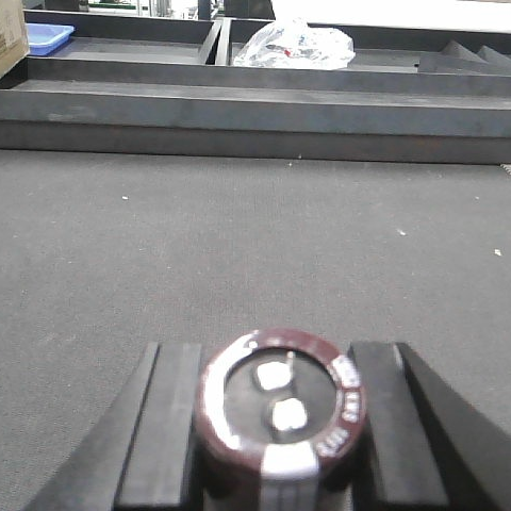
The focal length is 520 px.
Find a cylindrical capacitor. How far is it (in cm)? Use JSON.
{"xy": [281, 409], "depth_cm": 9.0}
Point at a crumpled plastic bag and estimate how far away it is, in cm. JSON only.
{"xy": [292, 45], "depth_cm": 133.5}
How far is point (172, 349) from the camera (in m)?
0.108
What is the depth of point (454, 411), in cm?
8.9
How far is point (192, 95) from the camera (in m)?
0.920
